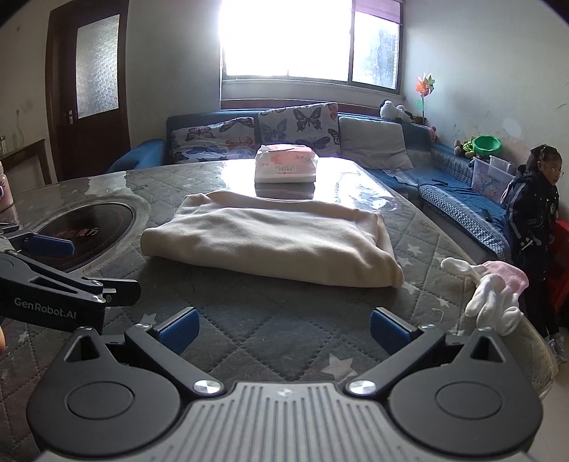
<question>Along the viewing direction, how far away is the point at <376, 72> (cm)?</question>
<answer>~249.9 cm</answer>
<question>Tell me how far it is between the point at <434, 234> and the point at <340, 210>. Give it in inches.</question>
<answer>~6.1 in</answer>
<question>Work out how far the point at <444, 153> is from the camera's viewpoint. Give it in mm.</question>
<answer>~1907 mm</answer>
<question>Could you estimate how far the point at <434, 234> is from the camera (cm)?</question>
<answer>~35.6 cm</answer>
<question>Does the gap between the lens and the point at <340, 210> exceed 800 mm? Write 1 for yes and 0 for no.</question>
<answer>0</answer>
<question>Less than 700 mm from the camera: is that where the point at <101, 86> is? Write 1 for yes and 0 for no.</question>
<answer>0</answer>
